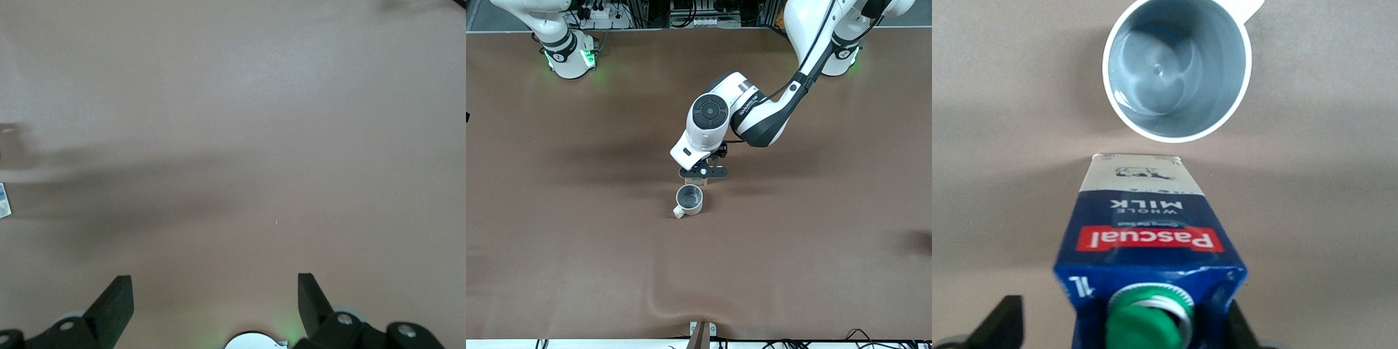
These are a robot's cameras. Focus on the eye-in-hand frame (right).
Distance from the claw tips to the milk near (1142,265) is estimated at 5.6 centimeters.
